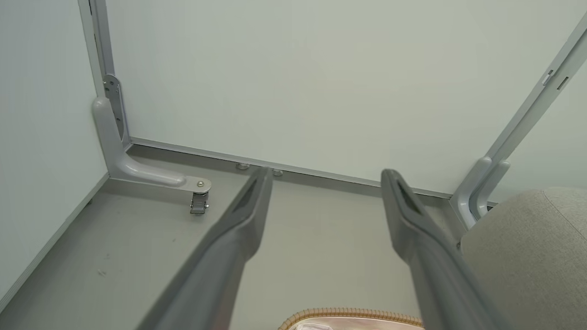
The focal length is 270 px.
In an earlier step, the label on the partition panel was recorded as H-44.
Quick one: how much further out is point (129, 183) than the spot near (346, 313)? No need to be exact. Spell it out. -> thirteen inches
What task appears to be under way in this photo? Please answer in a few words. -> Unclear; no manipulation is evident.
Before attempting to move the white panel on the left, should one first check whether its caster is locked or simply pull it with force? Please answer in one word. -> Check
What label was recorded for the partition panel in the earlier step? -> The label recorded for the partition panel was H-44.
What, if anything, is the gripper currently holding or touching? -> The gripper is not holding anything between its fingers.
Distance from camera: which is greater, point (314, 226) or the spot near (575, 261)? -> point (314, 226)
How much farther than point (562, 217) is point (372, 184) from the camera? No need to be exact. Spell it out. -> sixteen inches
